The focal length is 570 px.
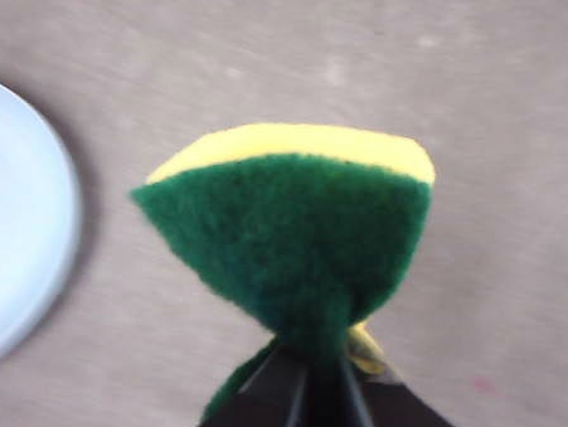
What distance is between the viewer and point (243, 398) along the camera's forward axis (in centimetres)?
9.4

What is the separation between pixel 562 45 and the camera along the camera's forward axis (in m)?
0.470

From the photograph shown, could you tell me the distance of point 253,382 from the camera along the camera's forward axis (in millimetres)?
100

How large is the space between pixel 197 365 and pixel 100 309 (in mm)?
65

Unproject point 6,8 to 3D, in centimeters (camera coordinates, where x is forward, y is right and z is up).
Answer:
(40.0, -18.4, 13.7)

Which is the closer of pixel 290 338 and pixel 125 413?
pixel 290 338

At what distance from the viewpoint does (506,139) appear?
0.427 m

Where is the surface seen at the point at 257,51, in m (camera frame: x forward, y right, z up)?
(0.420, -0.019, 0.118)

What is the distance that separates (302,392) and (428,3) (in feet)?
1.417

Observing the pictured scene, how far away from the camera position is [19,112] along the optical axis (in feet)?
1.165

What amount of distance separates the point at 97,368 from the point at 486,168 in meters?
0.296

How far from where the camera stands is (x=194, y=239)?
0.387 ft

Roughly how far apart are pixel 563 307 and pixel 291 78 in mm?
252

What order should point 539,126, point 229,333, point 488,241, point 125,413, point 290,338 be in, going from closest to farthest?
point 290,338
point 125,413
point 229,333
point 488,241
point 539,126

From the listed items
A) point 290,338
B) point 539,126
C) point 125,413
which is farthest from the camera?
point 539,126

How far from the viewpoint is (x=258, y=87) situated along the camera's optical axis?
409 millimetres

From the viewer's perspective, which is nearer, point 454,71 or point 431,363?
point 431,363

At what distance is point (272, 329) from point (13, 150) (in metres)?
0.294

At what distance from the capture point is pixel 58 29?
15.76 inches

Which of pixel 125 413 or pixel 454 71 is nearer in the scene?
pixel 125 413

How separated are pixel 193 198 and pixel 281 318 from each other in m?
0.030

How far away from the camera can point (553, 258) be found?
396 mm

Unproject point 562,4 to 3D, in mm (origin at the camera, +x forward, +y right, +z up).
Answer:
(487, 242, 182)
